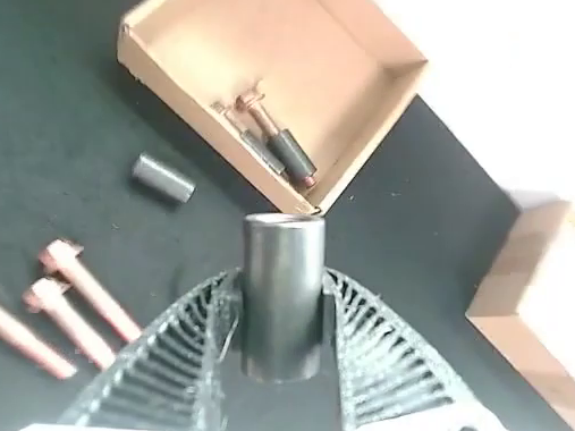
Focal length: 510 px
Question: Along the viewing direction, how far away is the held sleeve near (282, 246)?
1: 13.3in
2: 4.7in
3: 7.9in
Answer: 2

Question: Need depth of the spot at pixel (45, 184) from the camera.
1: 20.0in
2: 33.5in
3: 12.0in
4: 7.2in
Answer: 3

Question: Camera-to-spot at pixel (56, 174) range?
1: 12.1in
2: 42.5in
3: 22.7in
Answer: 1

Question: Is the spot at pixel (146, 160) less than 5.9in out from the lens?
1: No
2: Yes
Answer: 1

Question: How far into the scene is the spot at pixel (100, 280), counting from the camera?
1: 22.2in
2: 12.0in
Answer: 2

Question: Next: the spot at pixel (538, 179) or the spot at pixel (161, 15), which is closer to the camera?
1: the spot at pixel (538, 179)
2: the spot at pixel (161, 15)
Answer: 2

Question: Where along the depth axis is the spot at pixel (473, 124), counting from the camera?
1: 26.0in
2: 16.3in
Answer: 2

